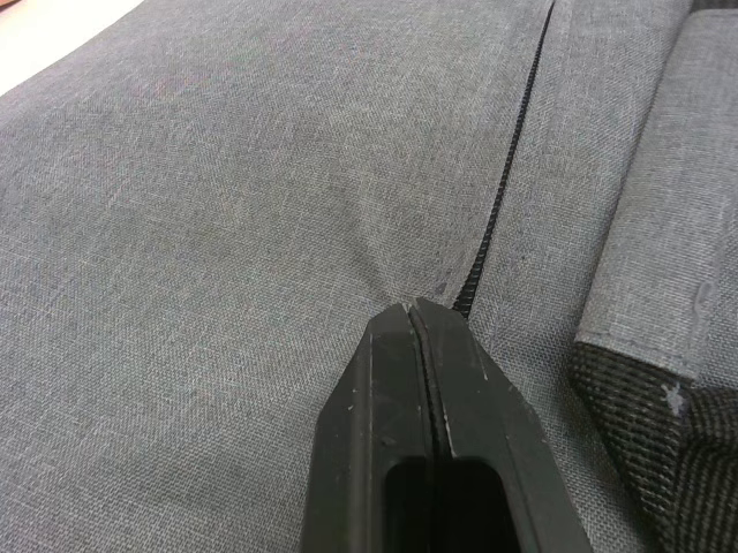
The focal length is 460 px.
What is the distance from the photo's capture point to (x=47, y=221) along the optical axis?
0.121 meters

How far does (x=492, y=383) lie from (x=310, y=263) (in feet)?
0.182

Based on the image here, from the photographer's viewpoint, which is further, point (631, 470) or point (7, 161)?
point (7, 161)

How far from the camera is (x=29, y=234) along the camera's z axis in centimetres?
12.0

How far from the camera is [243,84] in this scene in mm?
134

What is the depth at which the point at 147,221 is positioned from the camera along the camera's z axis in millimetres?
117

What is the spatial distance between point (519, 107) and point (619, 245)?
0.049 m

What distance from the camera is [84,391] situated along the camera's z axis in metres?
0.096

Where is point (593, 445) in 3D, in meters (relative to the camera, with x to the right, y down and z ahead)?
(0.039, 0.029, 0.078)

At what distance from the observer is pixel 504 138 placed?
4.48 inches

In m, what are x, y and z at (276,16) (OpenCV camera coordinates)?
(-0.032, -0.091, 0.157)

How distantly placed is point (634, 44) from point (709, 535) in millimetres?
119

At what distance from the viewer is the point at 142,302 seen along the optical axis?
4.25 inches

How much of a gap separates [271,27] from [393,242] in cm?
9.8

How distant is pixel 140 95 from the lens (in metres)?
0.134

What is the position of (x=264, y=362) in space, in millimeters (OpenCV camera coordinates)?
(-22, 18, 96)

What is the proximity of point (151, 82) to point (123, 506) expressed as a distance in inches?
4.72

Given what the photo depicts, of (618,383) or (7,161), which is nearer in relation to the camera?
(618,383)

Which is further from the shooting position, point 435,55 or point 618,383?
point 435,55

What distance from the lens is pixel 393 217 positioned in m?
0.109

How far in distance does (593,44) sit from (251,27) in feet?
0.360
